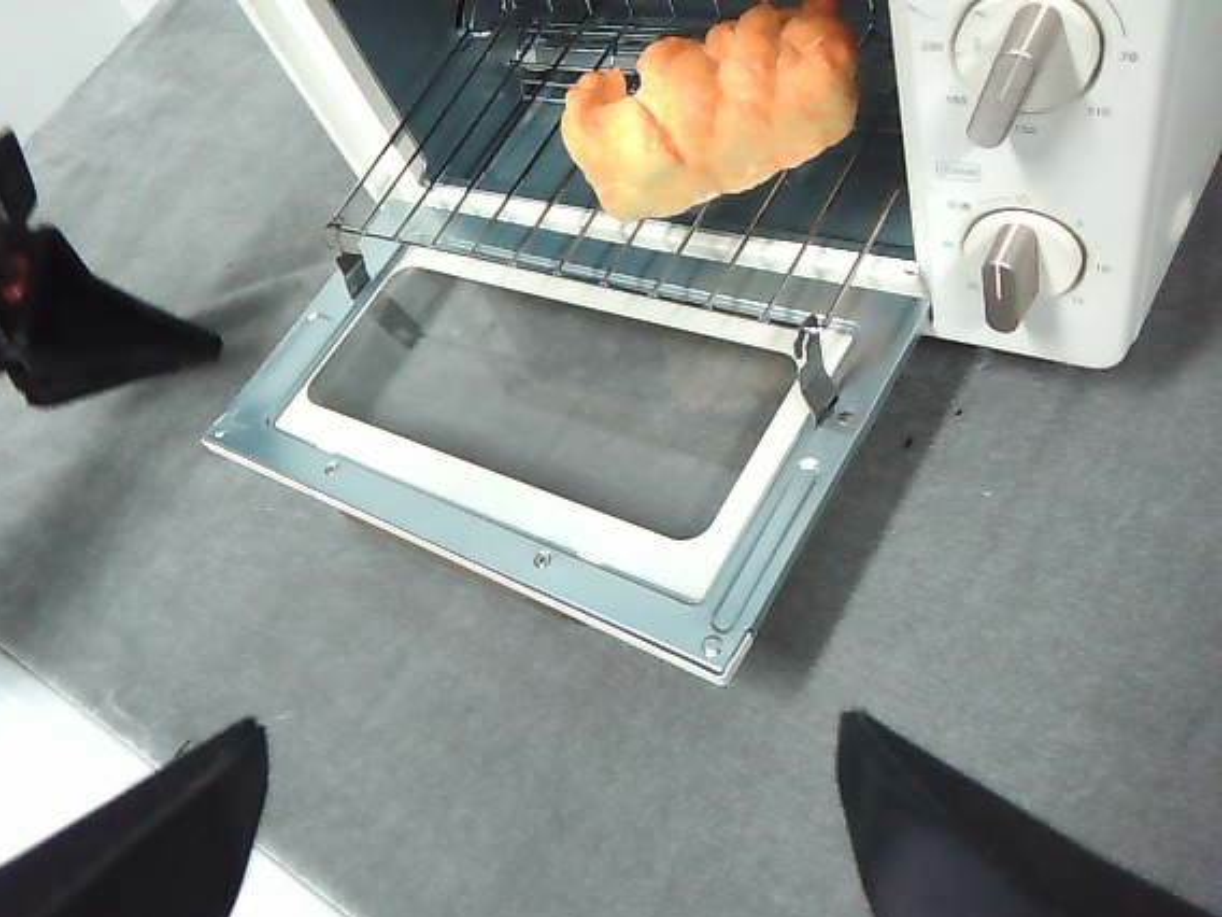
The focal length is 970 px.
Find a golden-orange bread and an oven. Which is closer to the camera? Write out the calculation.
Golden-orange bread: at (732, 108), depth ≈ 33.5 cm
Oven: at (612, 414), depth ≈ 43.9 cm
Comparison: 33.5 < 43.9
Answer: golden-orange bread
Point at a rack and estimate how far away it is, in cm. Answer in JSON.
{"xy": [474, 177], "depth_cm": 49.5}
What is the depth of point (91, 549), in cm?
51.6
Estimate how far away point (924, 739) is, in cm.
32.0
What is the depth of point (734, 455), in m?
0.404
